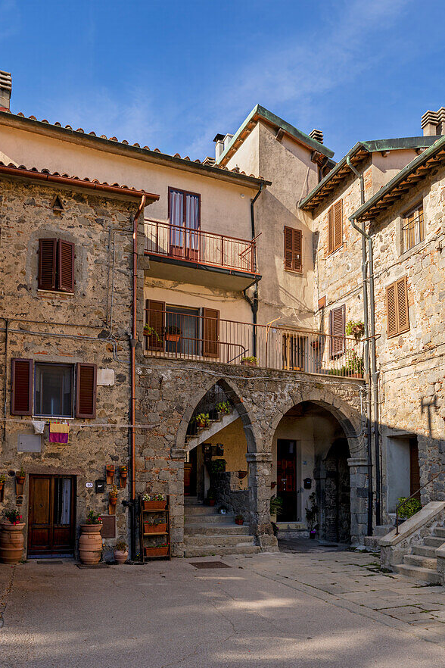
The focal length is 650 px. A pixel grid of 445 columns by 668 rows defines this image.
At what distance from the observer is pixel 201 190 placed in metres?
17.8

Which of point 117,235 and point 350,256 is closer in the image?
point 117,235

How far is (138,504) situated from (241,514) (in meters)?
3.27

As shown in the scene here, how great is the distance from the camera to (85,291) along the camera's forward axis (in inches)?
527

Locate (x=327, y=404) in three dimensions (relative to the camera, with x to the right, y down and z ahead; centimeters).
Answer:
(260, 175, 1601)

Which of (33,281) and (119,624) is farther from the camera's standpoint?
(33,281)

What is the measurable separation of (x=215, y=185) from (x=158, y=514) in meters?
9.23

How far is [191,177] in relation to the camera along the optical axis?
17644mm

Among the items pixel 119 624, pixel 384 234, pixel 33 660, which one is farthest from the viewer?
pixel 384 234

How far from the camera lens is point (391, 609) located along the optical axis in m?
8.97

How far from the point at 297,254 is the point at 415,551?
32.1 feet

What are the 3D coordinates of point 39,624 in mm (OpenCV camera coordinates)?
(-2169, 3444, 7689)

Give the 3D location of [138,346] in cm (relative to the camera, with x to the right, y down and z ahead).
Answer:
(-180, 26, 1377)

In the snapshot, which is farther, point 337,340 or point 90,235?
point 337,340

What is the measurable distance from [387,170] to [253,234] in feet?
13.2

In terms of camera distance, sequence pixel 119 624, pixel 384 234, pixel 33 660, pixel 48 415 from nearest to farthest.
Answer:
pixel 33 660, pixel 119 624, pixel 48 415, pixel 384 234

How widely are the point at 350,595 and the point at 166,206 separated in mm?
10841

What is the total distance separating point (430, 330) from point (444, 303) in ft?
2.49

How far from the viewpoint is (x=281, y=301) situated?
1852 centimetres

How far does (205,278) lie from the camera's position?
16841 millimetres

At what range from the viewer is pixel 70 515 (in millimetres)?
13002

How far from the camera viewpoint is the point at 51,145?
1586cm

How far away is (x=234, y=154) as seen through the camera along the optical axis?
20.8 meters
